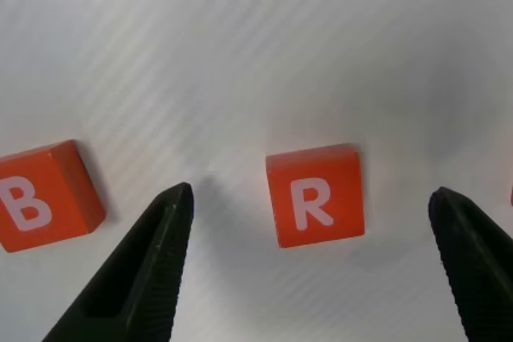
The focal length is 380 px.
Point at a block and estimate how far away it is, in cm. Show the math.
Pixel: (30, 188)
Edges: (23, 152), (46, 242)
Span in pixels = √((46 − 23)² + (242 − 152)²) = 93 px
Real span ≈ 3.0 cm
Depth = focal length × real span ÷ span in pixels = 380 × 3.0 ÷ 93 = 12.3 cm
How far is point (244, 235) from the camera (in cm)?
14.3
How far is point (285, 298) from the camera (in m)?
0.15
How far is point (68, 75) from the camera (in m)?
0.12
